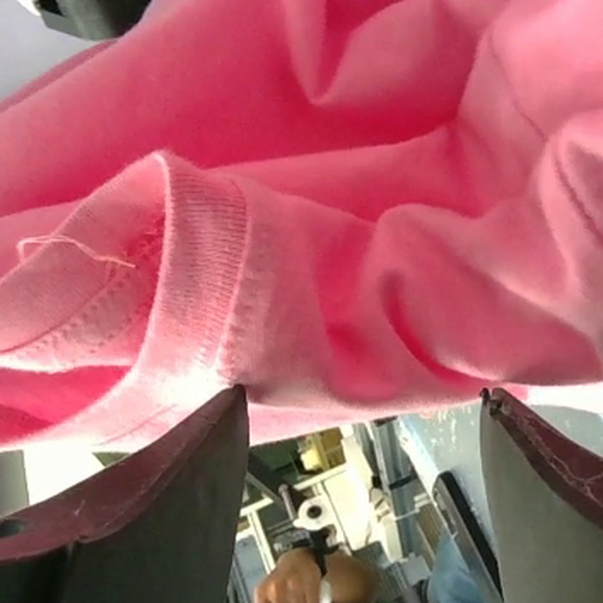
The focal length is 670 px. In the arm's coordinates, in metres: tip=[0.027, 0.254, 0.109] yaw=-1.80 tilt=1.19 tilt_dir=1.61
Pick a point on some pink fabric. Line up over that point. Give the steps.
Pink fabric: pixel (388, 168)
Spot straight below the gripper: (362, 408)
Gap right in the image ≈ -0.054 m (measured in the arm's xy plane; from this camera angle, the point appears right of the landing spot)
Gap up in the image ≈ 0.007 m
Image right, in the arm's axes = (cos(yaw), sin(yaw)) = (cos(-1.80), sin(-1.80)) = (-0.227, -0.974)
Image up, in the arm's axes = (-sin(yaw), cos(yaw)) = (0.974, -0.227)
Move = gap right * image right + gap up * image up = -0.054 * (-0.227, -0.974) + 0.007 * (0.974, -0.227) = (0.019, 0.051) m
Target = tip + move = (0.027, 0.254) + (0.019, 0.051) = (0.046, 0.305) m
Length of the move = sqrt(0.019^2 + 0.051^2) = 0.054 m
Already lined up (within 0.02 m)? 0.054 >= 0.02, so no
